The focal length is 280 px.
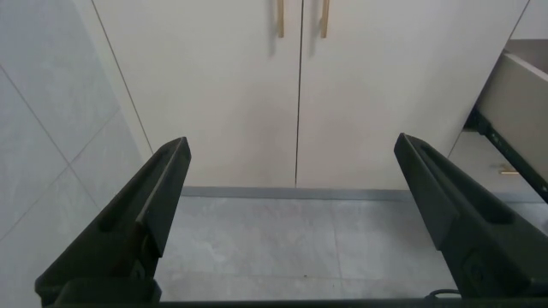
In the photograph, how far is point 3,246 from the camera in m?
0.398

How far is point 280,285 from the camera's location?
0.791 metres

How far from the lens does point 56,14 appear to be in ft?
1.621

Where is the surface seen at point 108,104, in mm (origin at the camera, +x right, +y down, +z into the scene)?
(-386, -119, 646)

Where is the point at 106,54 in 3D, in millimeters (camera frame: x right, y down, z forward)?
(-368, -223, 608)

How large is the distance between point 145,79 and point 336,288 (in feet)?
2.437

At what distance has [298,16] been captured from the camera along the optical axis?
0.552m

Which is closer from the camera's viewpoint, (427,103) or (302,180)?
(427,103)

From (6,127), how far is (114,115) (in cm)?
27.7

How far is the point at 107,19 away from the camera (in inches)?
22.08

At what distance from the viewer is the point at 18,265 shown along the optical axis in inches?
16.56

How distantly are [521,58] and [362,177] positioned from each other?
0.464 metres

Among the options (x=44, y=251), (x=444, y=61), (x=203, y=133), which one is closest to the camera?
(x=44, y=251)

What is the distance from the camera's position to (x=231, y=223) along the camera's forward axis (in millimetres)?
939

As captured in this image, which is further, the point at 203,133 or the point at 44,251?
the point at 203,133

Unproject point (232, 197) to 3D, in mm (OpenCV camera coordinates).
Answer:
(-149, 148, 1005)

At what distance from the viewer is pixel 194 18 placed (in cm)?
55.7

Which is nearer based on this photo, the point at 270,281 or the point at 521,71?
the point at 521,71

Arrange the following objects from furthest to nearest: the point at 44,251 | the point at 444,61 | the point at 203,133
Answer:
the point at 203,133, the point at 444,61, the point at 44,251

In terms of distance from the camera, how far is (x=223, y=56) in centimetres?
61.1

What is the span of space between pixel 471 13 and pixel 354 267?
69.1 cm

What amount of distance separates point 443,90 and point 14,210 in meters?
0.856

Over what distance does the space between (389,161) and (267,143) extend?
1.172 feet
